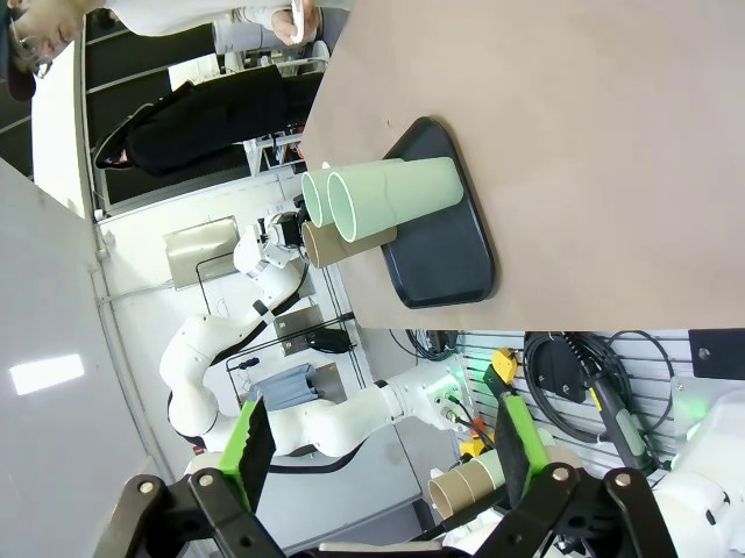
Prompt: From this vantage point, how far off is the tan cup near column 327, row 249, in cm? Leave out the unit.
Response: 70.5

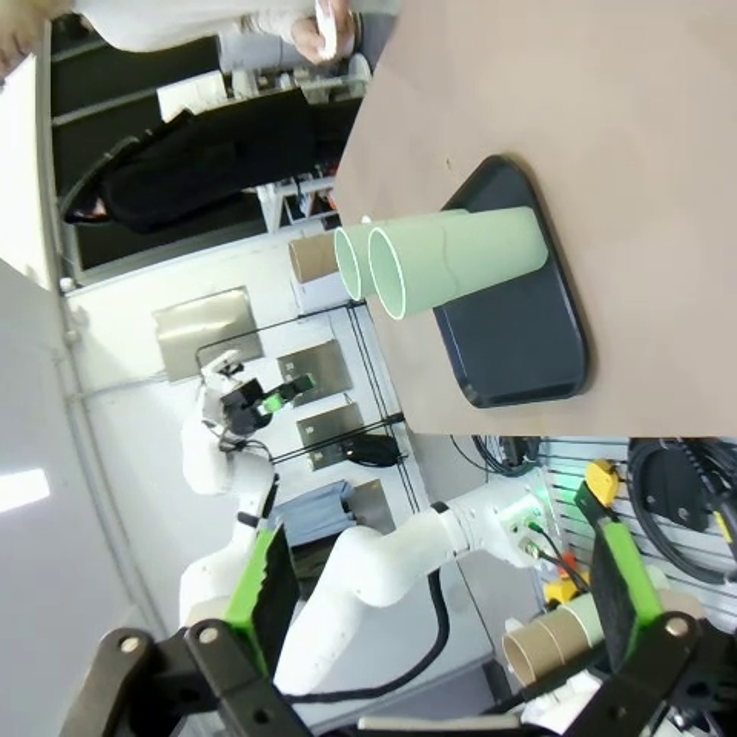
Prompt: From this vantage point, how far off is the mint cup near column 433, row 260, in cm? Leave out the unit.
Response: 47.3

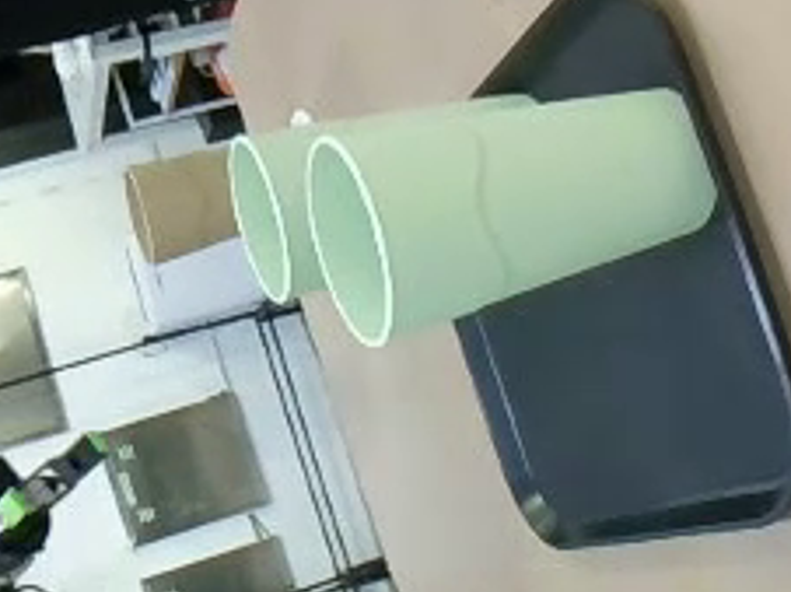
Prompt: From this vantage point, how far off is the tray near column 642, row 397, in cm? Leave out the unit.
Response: 64.9

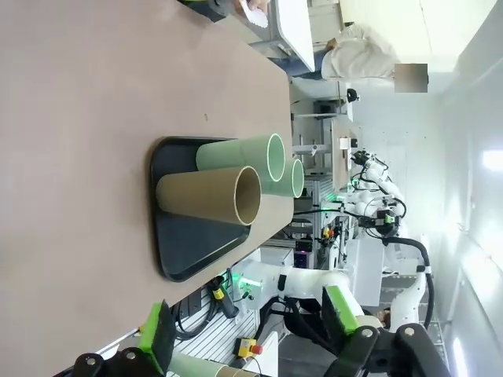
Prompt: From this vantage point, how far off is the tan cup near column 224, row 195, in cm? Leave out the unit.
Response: 38.1

